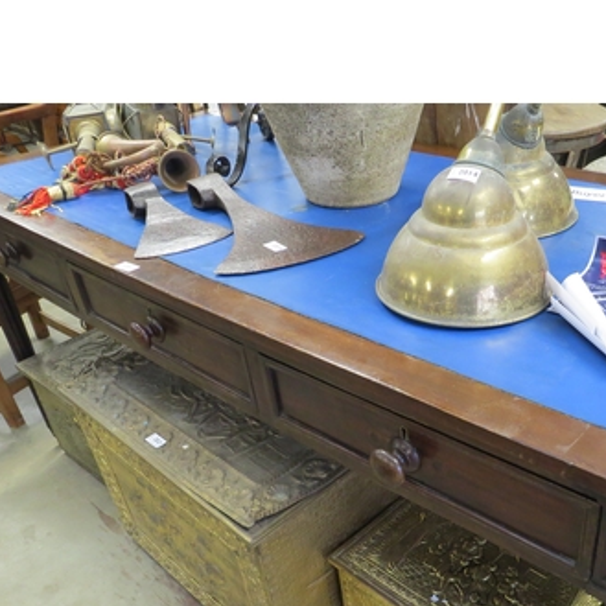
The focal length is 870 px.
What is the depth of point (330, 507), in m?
1.970
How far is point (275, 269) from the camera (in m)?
1.744
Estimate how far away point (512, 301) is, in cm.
151.2
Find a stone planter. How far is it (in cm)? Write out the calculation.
Pixel: (345, 148)
Opposite edges: (277, 140), (409, 153)
Size in pixels = sqrt((409 - 277)^2 + (153 - 140)^2) = 133 px
Actual size ≈ 29.0 cm
Depth = focal length * actual size / size in pixels = 870 * 29.0 / 133 = 189.7 cm
